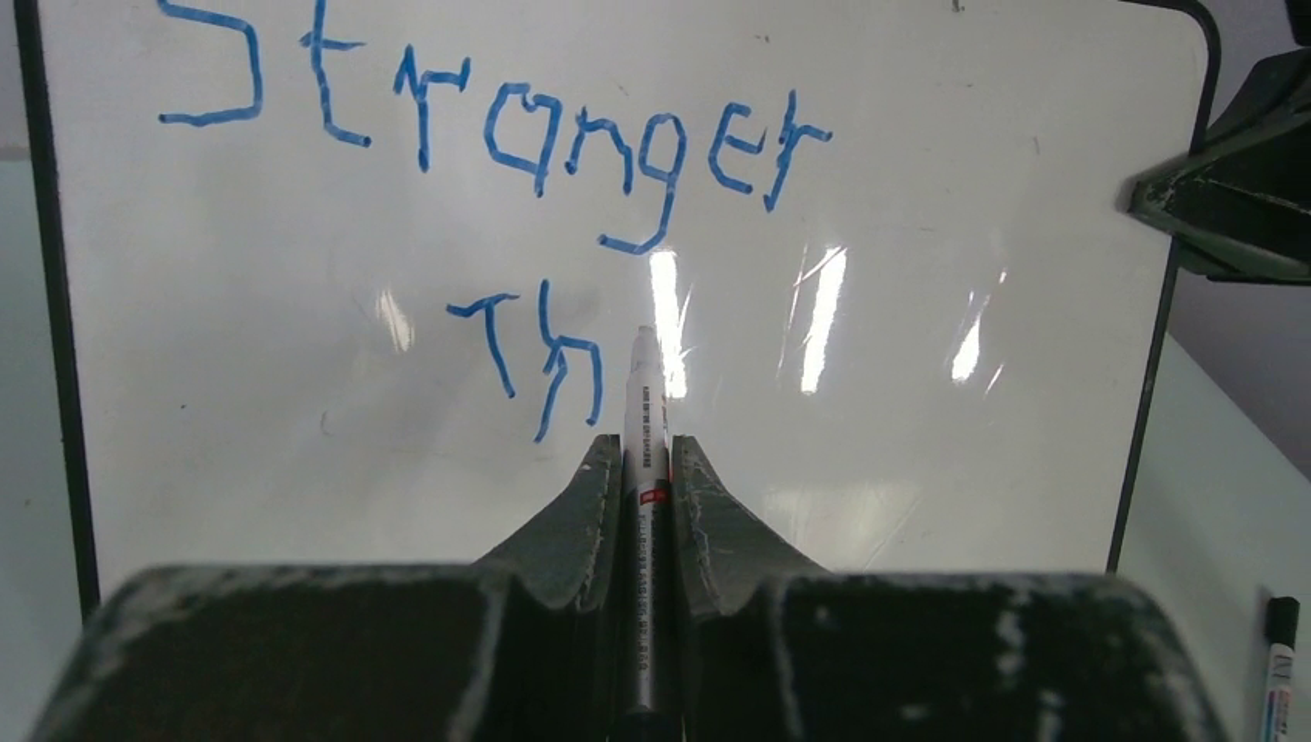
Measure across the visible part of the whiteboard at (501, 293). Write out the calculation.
Real size ≈ 41.9 cm
Opposite edges: (71, 293), (1160, 293)
Size in pixels = 1160 - 71 = 1089 px
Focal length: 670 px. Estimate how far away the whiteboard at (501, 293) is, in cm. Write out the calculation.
Depth = focal length × real size / size in pixels = 670 × 41.9 / 1089 = 25.8 cm
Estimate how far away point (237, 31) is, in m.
0.204
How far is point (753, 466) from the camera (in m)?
0.270
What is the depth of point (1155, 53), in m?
0.269
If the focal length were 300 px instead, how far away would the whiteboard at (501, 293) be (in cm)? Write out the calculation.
Depth = focal length × real size / size in pixels = 300 × 41.9 / 1089 = 11.5 cm
